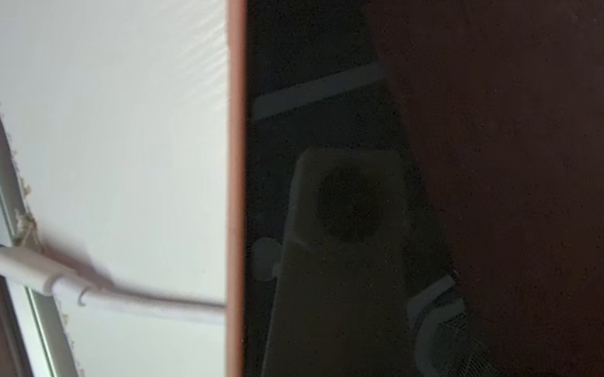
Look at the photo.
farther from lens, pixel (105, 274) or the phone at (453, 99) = Pixel (105, 274)
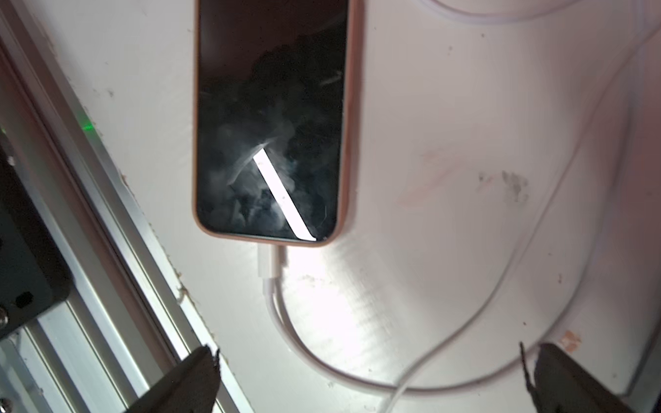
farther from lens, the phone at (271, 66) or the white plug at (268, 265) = The white plug
